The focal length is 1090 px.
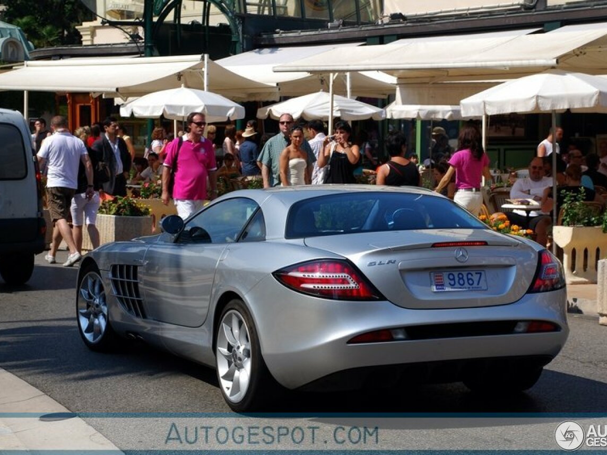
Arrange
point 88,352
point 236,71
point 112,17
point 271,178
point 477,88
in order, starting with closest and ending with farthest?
1. point 88,352
2. point 271,178
3. point 477,88
4. point 236,71
5. point 112,17

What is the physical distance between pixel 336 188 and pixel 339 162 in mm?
6508

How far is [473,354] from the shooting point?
20.1 feet

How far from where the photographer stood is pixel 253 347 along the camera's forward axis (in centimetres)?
627

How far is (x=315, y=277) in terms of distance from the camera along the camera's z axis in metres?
6.00

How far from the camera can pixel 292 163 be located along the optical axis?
549 inches

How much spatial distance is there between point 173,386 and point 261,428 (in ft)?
4.56

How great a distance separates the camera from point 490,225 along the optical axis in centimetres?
1226

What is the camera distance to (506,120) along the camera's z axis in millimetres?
25187

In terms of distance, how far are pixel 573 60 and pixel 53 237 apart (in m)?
8.25

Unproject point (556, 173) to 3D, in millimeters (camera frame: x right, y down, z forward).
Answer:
(3109, -662, 13445)

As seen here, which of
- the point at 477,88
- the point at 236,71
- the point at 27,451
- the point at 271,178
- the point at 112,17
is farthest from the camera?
the point at 112,17

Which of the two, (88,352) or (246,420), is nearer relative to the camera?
(246,420)

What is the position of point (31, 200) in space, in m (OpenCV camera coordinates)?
(-3.10, -0.31, 12.37)

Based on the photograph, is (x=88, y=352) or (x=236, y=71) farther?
(x=236, y=71)

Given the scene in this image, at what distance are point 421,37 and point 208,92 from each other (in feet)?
26.5

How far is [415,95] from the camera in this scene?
17612 mm

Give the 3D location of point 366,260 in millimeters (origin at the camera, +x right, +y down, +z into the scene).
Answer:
(350, 180, 6023)

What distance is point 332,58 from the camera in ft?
56.3

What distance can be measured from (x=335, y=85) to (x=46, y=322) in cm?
1207

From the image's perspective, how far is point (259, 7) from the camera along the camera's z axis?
98.3ft

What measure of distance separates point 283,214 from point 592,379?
260cm

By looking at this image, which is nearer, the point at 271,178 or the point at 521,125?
the point at 271,178
